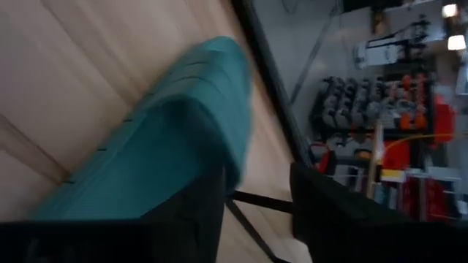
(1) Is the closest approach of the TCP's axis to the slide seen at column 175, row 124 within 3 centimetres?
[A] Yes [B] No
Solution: B
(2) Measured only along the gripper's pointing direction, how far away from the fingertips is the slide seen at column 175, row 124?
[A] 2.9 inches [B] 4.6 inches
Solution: A
